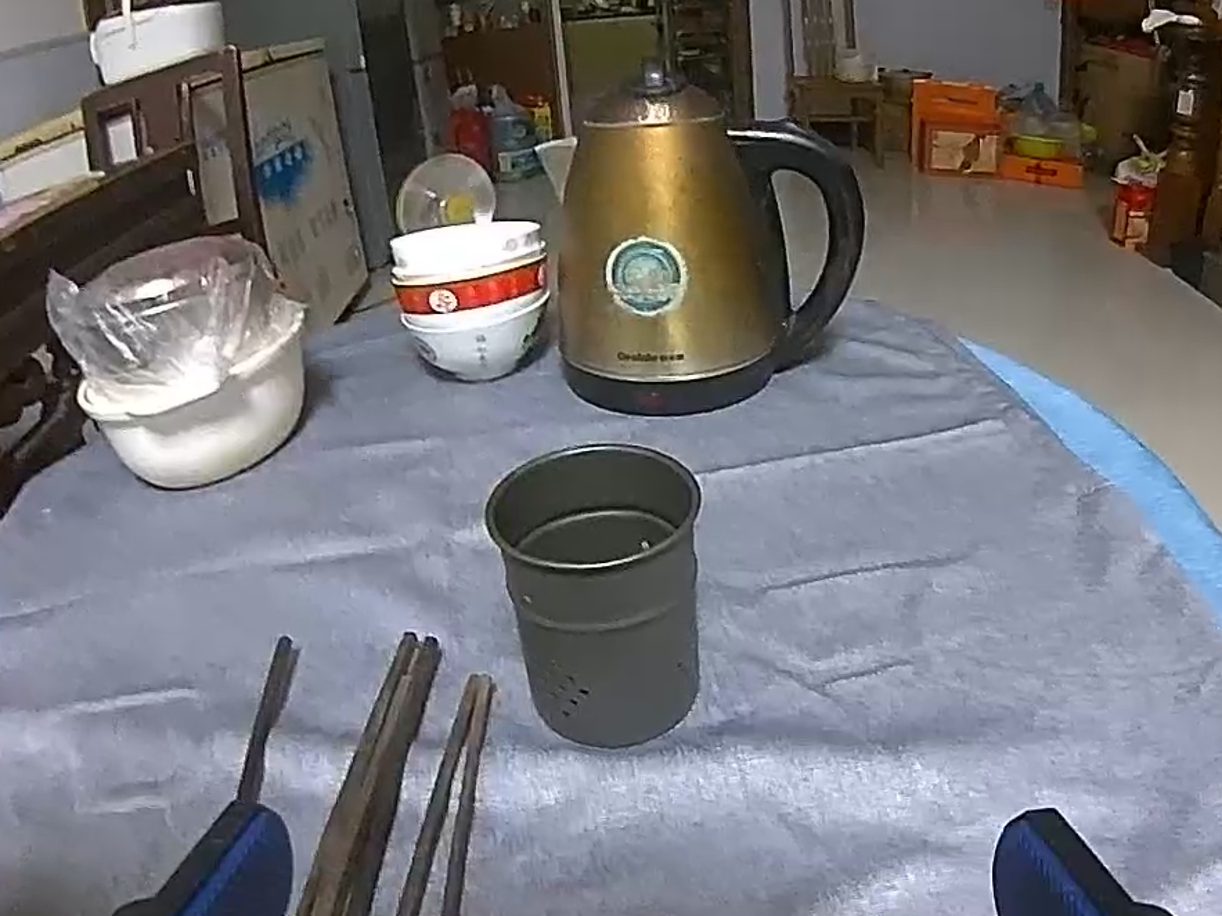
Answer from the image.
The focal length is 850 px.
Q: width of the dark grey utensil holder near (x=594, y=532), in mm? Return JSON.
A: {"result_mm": 71}
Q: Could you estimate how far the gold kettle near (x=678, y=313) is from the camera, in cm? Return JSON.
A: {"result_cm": 54.0}
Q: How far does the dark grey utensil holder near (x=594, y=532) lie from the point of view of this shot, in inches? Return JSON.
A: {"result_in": 14.3}
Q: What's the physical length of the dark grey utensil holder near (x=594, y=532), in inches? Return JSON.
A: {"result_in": 4.9}
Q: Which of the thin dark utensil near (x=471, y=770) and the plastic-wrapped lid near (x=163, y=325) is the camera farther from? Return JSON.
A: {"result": "plastic-wrapped lid"}
